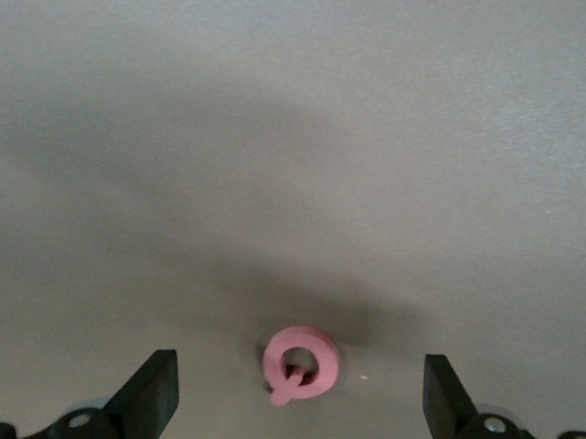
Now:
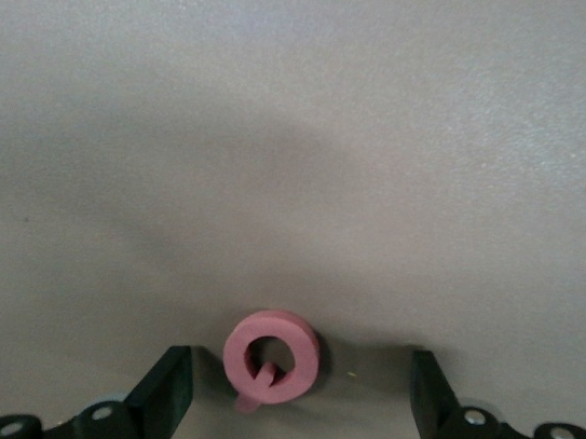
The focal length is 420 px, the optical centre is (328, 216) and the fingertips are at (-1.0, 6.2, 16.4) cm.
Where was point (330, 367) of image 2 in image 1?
[348, 370]
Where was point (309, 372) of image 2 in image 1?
[331, 374]
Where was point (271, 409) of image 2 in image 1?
[300, 402]
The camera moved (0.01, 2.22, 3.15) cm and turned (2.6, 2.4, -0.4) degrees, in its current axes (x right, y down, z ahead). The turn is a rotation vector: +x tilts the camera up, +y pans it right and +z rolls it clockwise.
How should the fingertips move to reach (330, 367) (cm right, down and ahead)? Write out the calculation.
In image 1: (348, 370)
Lens distortion: small
With the camera's turn undone = (348, 370) rotated by (-2.6, -2.4, 0.4) degrees = (329, 392)
Disparity in y = 392 − 367 = 25 px
Pixels from centre = 392 − 216 = 176 px
Depth = (focal length × move down − pixels from centre × move ahead) ÷ disparity = (420 × 2.22 − 176 × 3.15) ÷ 25 = (932.4 − 554.4) ÷ 25 = 378 ÷ 25 = 15.1 cm
Right of the camera = (x − centre x) × depth ÷ focal length = (330 − 328) × 15.1 ÷ 420 = 0.1 cm
Down from the camera = (y − centre y) × depth ÷ focal length = (367 − 216) × 15.1 ÷ 420 = 5.4 cm
Offset = (right, down, depth) − fingertips = (0.1, 5.4, 15.1) − (-1.0, 6.2, 16.4) = (1.1, -0.8, -1.3) cm
Between the fingers? yes
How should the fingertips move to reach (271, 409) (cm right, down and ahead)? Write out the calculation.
In image 1: (300, 402)
Lens distortion: small
With the camera's turn undone = (300, 402) rotated by (-2.6, -2.4, 0.4) degrees = (280, 426)
Disparity in y = 426 − 409 = 17 px
Pixels from centre = 426 − 216 = 210 px
Depth = (focal length × move down − pixels from centre × move ahead) ÷ disparity = (420 × 2.22 − 210 × 3.15) ÷ 17 = (932.4 − 661.5) ÷ 17 = 270.9 ÷ 17 = 15.9 cm
Right of the camera = (x − centre x) × depth ÷ focal length = (271 − 328) × 15.9 ÷ 420 = -2.2 cm
Down from the camera = (y − centre y) × depth ÷ focal length = (409 − 216) × 15.9 ÷ 420 = 7.3 cm
Offset = (right, down, depth) − fingertips = (-2.2, 7.3, 15.9) − (-1.0, 6.2, 16.4) = (-1.2, 1.1, -0.5) cm
Between the fingers? maybe
